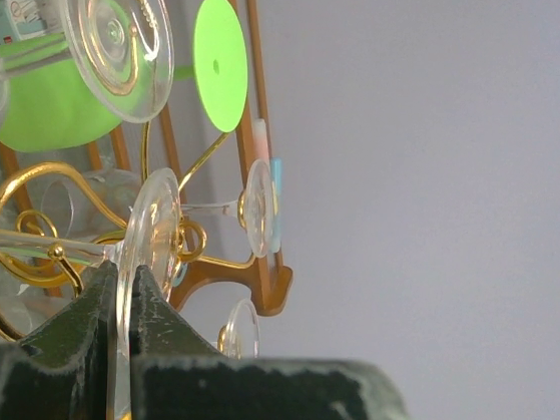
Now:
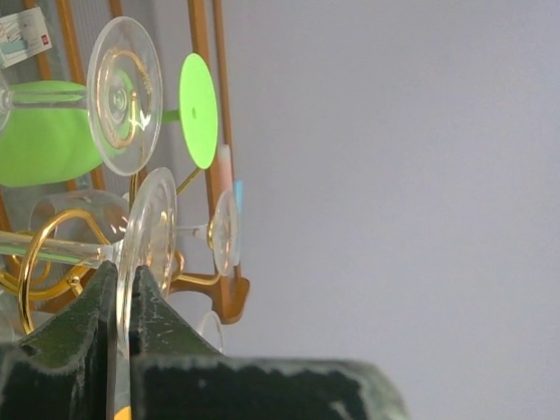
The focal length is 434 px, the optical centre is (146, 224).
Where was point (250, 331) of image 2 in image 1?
[295, 325]
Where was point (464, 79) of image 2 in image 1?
[545, 27]
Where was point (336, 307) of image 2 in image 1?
[391, 297]
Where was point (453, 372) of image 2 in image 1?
[534, 370]
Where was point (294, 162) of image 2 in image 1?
[339, 138]
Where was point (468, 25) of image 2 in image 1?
out of view
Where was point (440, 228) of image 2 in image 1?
[514, 204]
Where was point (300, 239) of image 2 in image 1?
[348, 222]
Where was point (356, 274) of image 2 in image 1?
[413, 260]
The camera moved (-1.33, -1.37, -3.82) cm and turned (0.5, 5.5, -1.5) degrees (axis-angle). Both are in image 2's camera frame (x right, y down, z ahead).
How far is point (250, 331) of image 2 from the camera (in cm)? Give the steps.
Same point in image 1: (295, 325)
Lens distortion: small
With the camera's turn undone = (295, 325) rotated by (-0.5, -5.5, 1.5) degrees = (247, 329)
Disparity in x = 247 - 250 = -3 px, too small to triangulate
Depth by eye ≈ 82.8 cm
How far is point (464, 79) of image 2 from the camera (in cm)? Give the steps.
Same point in image 1: (545, 27)
Lens distortion: too large to triangulate
Depth by eye ≈ 54.2 cm
